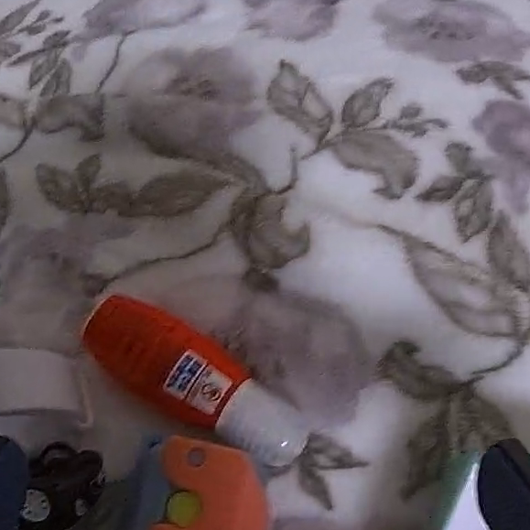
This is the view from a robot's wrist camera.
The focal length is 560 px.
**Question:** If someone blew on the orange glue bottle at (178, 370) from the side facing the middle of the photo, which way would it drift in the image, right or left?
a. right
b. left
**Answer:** b.

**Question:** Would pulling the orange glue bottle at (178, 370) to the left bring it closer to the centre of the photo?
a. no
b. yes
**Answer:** a.

